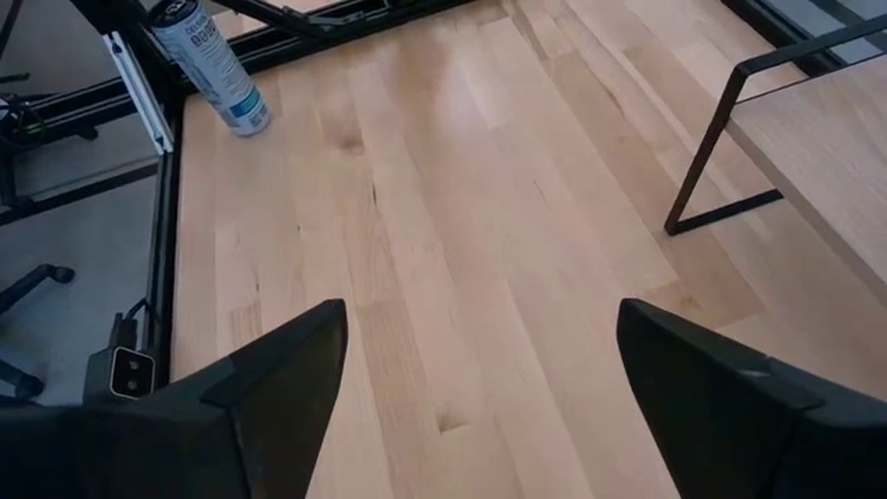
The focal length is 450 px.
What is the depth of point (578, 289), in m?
0.400
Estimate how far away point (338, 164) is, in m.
0.527
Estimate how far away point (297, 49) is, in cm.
63.9
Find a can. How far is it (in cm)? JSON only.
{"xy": [183, 27], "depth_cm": 45.0}
